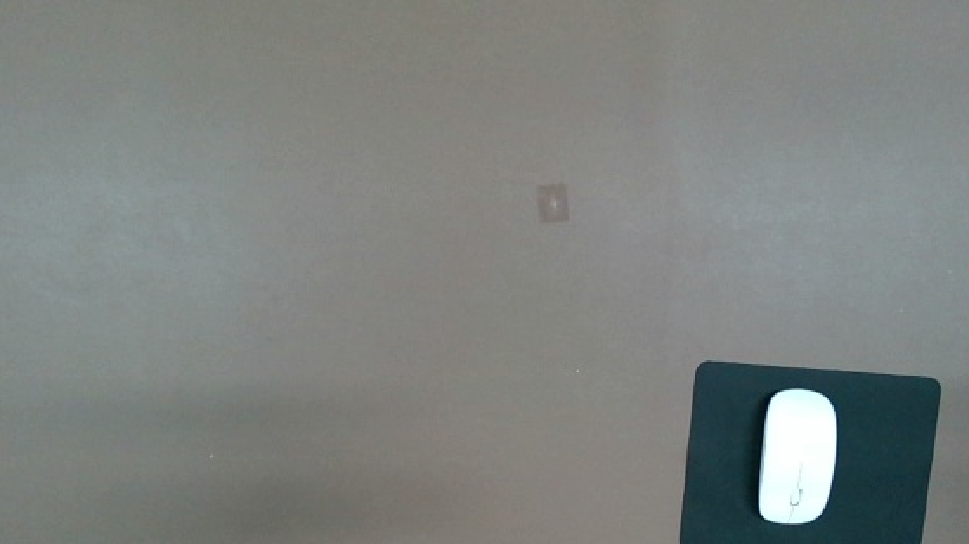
Q: How long is the mouse physically (meters)?
A: 0.111
Q: Planning a pinch grasp on the mouse: how wide is it (meters)?
A: 0.060
Q: What's the camera's distance to the mouse (meters)?
A: 0.539
